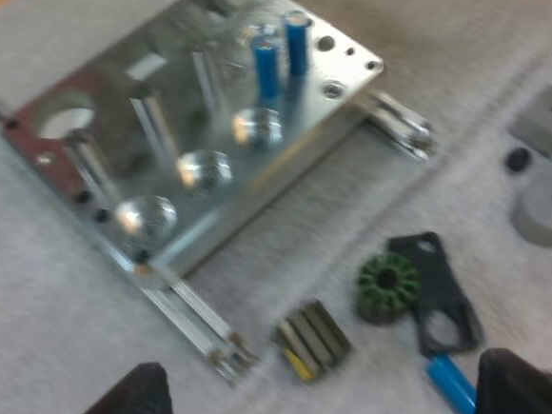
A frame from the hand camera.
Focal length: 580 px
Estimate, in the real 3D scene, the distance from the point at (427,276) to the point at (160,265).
About 18.4 cm
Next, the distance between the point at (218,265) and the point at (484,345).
About 19.8 cm
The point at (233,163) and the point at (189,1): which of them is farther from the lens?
The point at (189,1)
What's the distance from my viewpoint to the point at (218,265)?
About 43.9 cm
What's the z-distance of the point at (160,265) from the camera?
About 38.6 cm
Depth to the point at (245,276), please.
About 43.2 cm
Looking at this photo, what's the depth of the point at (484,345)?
About 39.0 cm
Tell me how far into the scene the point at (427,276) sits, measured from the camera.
About 40.4 cm
